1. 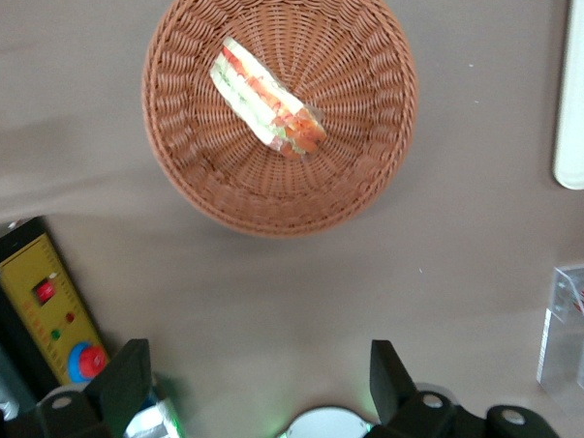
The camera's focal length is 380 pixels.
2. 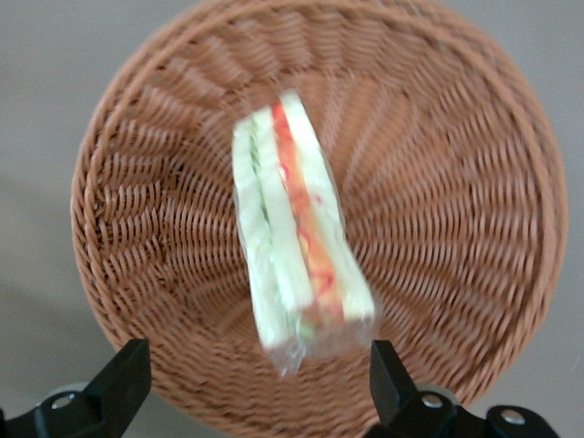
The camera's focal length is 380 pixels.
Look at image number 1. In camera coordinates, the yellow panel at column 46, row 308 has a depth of 47 centimetres.
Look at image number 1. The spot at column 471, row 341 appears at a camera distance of 59 centimetres.
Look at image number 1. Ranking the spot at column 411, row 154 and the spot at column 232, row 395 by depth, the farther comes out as the spot at column 232, row 395.
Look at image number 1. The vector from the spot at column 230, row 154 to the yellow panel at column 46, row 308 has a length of 30 centimetres.
